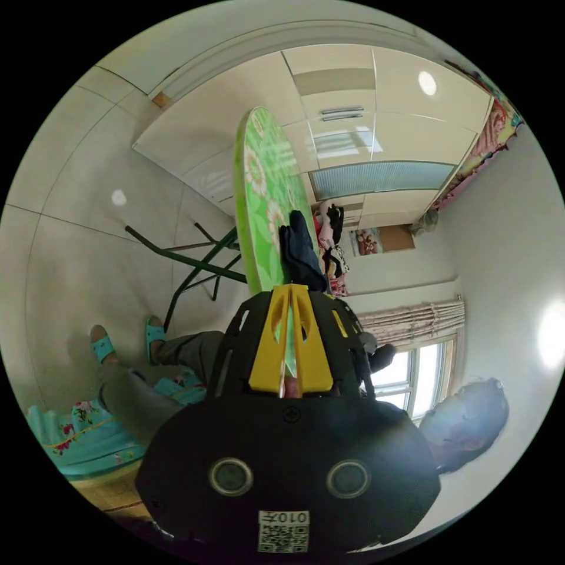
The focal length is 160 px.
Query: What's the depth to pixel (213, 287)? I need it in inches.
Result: Approx. 65.6 inches.
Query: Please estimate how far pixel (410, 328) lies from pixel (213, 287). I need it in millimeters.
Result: Approx. 3217 millimeters.
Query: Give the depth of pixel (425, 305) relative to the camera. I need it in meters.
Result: Approx. 2.482 meters.
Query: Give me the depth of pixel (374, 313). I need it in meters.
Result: Approx. 2.735 meters.
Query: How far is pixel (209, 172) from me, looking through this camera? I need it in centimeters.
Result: Approx. 116.4 centimeters.
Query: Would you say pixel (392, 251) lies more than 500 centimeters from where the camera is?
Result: No.
